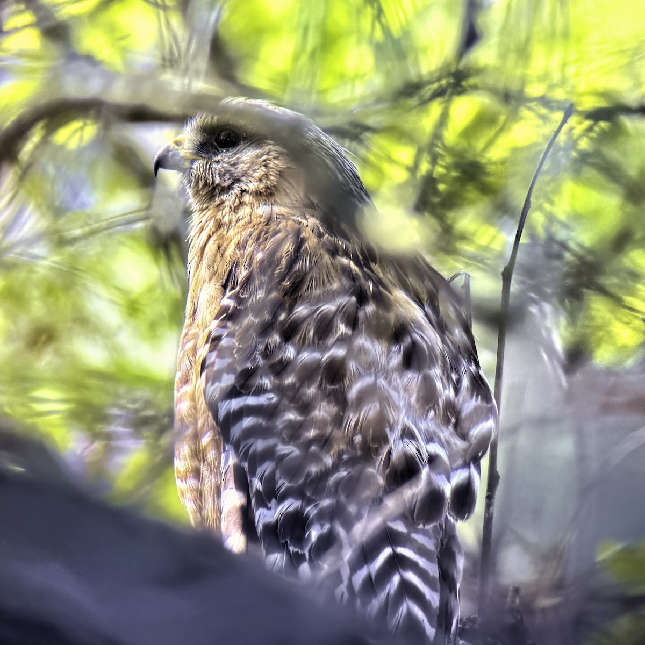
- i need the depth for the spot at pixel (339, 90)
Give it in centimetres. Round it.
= 42
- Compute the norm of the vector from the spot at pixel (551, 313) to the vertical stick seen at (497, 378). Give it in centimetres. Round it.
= 4
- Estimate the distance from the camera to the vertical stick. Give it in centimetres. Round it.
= 41
